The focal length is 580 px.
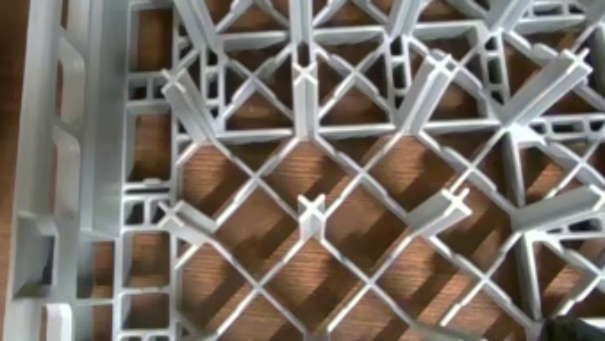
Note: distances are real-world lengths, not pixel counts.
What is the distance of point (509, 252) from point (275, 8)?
0.588ft

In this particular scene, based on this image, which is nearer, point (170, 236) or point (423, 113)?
point (423, 113)

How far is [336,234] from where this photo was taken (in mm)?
306

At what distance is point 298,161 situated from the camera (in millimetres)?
312

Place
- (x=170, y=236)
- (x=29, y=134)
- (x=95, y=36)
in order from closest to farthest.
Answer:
(x=29, y=134), (x=95, y=36), (x=170, y=236)

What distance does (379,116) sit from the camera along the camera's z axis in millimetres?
312

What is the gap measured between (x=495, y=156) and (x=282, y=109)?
0.368 feet

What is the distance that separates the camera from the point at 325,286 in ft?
0.99

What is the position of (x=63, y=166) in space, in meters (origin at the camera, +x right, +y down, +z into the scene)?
(-0.105, -0.002, 0.248)

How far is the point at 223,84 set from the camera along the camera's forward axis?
307 mm

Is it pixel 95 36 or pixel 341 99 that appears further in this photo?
pixel 341 99

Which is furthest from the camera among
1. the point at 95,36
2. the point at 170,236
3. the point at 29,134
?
the point at 170,236

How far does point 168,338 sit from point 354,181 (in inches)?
4.68

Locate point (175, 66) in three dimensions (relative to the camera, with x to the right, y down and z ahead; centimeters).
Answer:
(-7.0, -5.7, 31.1)

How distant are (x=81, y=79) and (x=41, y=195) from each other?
0.212 ft

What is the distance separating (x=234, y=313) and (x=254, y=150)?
0.08 metres

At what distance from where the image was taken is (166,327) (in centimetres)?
28.7

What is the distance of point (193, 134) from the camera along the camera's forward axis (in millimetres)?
288

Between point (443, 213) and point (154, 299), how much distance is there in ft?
0.50

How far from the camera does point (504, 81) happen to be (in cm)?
30.5

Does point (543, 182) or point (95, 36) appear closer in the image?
point (95, 36)

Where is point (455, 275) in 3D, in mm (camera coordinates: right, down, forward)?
(77, 53, 302)

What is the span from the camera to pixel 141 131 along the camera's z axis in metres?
0.31
